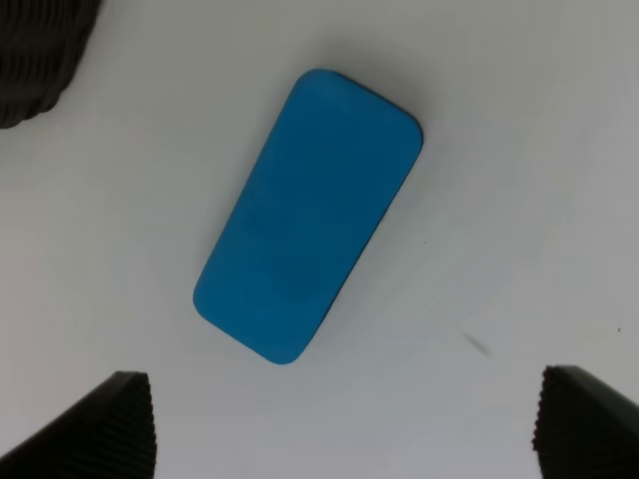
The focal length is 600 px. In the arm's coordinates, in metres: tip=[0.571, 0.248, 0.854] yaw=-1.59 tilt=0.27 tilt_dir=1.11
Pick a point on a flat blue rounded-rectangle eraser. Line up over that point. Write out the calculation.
Flat blue rounded-rectangle eraser: at (308, 214)
Going straight down, the gripper lands at: (406, 233)
Error right in the picture ≈ -0.035 m
Error up in the picture ≈ 0.010 m
Picture right, in the arm's axes = (cos(yaw), sin(yaw)) = (cos(-1.59), sin(-1.59)) = (-0.019, -1.000)
Picture up, in the arm's axes = (-sin(yaw), cos(yaw)) = (1.000, -0.019)
Move = error right × picture right + error up × picture up = -0.035 × (-0.019, -1.000) + 0.010 × (1.000, -0.019) = (0.011, 0.035) m
Target = tip + move = (0.571, 0.248) + (0.011, 0.035) = (0.582, 0.283) m
Length of the move = √(0.011² + 0.035²) = 0.037 m
Already lined up (within 0.02 m)? 0.037 ≥ 0.02, so no
